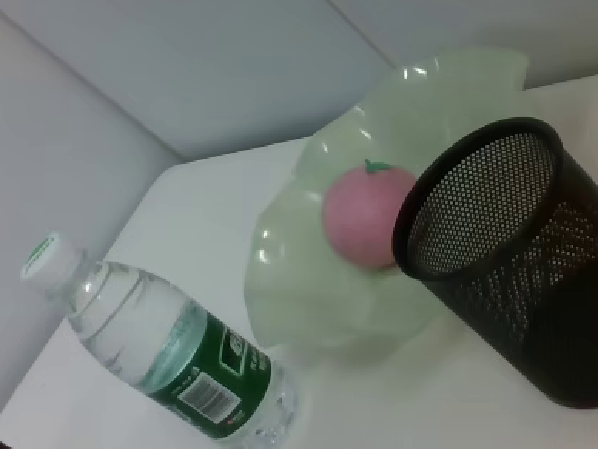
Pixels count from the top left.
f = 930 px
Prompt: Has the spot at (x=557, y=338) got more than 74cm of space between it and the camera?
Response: no

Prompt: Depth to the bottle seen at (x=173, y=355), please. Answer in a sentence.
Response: The distance from the camera to the bottle seen at (x=173, y=355) is 51.4cm.

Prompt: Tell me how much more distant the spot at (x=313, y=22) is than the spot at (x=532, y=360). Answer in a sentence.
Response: The additional distance from the camera to the spot at (x=313, y=22), beyond the spot at (x=532, y=360), is 27.8cm.

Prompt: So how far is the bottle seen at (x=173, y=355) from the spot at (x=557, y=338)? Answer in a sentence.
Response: The Euclidean distance from the bottle seen at (x=173, y=355) to the spot at (x=557, y=338) measures 22.1cm.

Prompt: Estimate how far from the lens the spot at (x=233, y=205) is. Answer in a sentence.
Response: From the lens, the spot at (x=233, y=205) is about 82.1cm away.

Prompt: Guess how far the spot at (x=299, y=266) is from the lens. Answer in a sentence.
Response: In this image, the depth of the spot at (x=299, y=266) is roughly 60.6cm.

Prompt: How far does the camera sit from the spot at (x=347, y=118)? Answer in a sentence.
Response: The spot at (x=347, y=118) is at a depth of 63.2cm.

